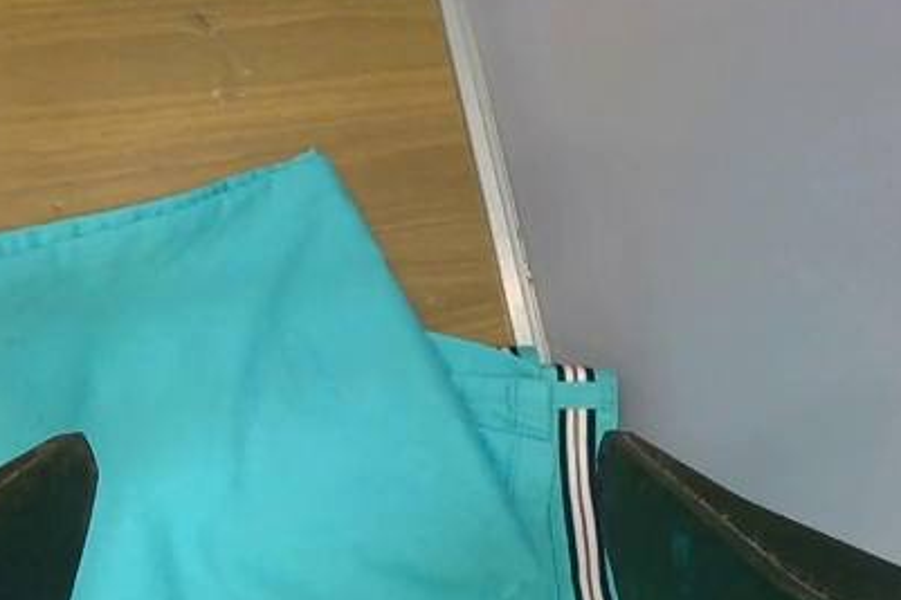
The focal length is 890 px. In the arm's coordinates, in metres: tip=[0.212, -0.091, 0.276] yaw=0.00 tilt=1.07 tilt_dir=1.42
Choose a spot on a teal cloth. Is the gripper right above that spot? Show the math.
Teal cloth: at (308, 540)
Going straight down, the gripper lands at: (213, 483)
Gap right in the picture ≈ 0.041 m
Gap up in the picture ≈ -0.025 m
Picture right, in the arm's axes = (cos(yaw), sin(yaw)) = (cos(0.00), sin(0.00)) = (1.000, 0.000)
Picture up, in the arm's axes = (-sin(yaw), cos(yaw)) = (0.000, 1.000)
Move = gap right * picture right + gap up * picture up = 0.041 * (1.000, 0.000) + (-0.025) * (0.000, 1.000) = (0.041, -0.025) m
Target = tip + move = (0.212, -0.091) + (0.041, -0.025) = (0.253, -0.116) m
Distance to move = sqrt(0.041^2 + (-0.025)^2) = 0.048 m
Lined up (within 0.02 m)? 0.048 >= 0.02, so no
